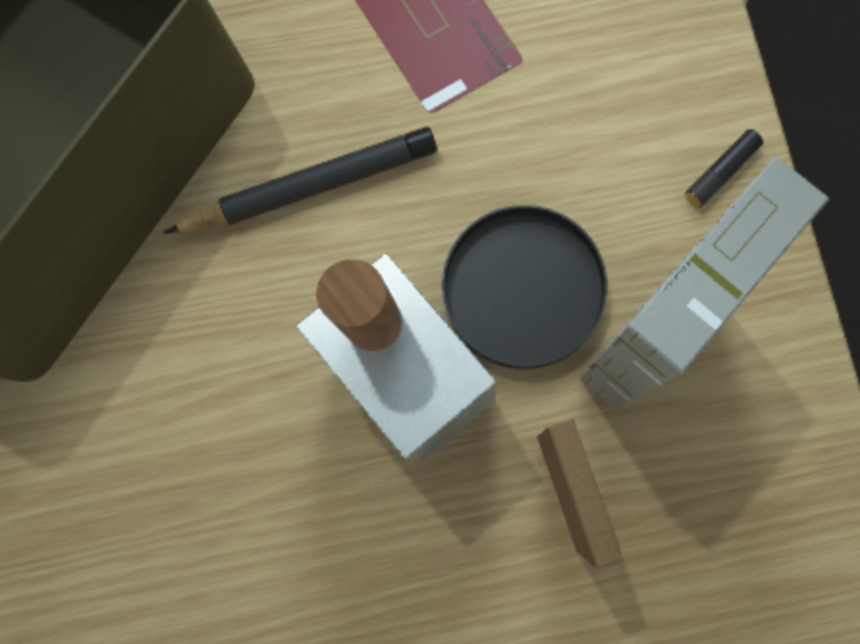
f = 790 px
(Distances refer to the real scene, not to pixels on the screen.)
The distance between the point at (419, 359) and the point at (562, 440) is 0.059 m.
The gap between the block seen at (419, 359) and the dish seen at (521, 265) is 0.006 m.
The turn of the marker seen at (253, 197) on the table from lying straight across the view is 20 degrees.
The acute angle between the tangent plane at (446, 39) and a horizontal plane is 0 degrees.
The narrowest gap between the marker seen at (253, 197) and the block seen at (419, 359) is 0.059 m.
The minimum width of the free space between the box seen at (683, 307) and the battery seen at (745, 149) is 0.028 m.
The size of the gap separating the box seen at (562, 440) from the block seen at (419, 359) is 0.024 m.
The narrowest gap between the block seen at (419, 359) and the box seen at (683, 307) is 0.039 m.
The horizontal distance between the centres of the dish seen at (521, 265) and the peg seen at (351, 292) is 0.065 m.
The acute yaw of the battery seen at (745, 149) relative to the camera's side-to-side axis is 45 degrees.
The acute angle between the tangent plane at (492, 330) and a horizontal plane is 0 degrees.
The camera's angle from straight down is 12 degrees.
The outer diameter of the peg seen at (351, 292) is 0.021 m.
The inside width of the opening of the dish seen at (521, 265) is 0.071 m.
